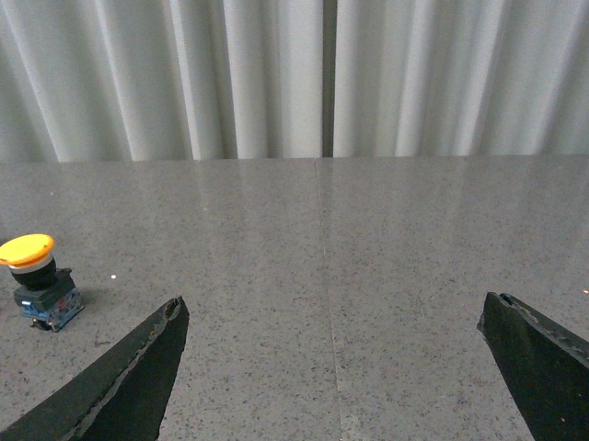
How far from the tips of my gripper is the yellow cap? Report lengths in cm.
27.4
